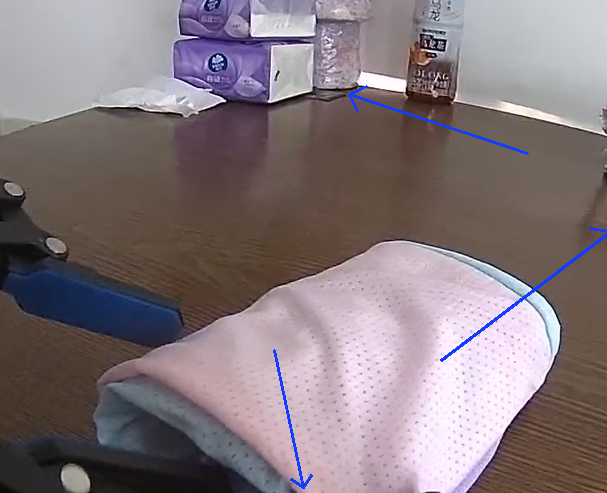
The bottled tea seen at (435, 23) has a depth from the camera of 29.7 inches.
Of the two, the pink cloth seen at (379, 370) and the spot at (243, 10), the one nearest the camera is the pink cloth seen at (379, 370).
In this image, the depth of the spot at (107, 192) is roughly 17.8 inches.
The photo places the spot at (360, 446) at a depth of 5.8 inches.
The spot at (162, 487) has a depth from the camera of 5.7 inches.
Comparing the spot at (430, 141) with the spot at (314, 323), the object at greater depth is the spot at (430, 141).
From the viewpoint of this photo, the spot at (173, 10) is 41.3 inches away.
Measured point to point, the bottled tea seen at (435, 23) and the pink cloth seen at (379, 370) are 26.7 inches apart.
